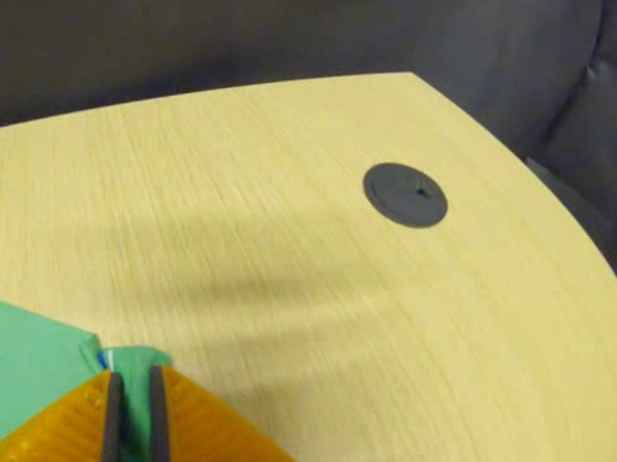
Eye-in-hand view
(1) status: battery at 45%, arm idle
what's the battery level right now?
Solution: 45%
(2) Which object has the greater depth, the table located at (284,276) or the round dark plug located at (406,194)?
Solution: The round dark plug.
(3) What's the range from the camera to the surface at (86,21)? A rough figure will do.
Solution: 8 inches.
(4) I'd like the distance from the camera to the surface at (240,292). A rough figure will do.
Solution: 7 inches.
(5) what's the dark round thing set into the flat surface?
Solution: a cable hole cover
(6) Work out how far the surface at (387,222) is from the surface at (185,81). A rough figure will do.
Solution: 8 inches.
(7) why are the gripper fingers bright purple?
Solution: they aren't purple, they're orange.
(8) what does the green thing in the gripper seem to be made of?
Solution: cloth or fabric
